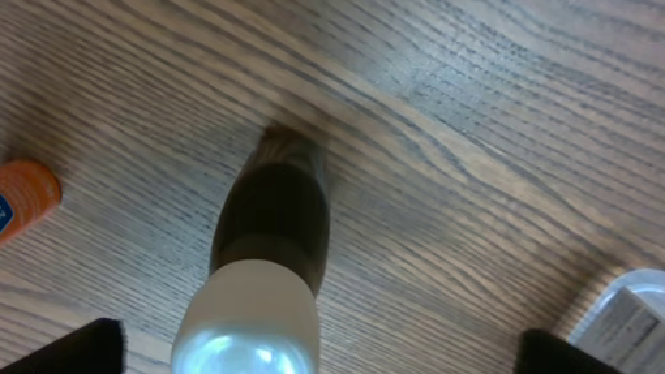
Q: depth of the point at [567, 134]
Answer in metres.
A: 0.18 metres.
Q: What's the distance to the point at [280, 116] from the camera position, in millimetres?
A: 175 millimetres.
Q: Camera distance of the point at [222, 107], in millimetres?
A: 173 millimetres.
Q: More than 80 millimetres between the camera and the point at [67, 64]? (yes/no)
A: Yes.
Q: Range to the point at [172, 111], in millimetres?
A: 173 millimetres.
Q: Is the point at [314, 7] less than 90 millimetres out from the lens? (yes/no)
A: No.
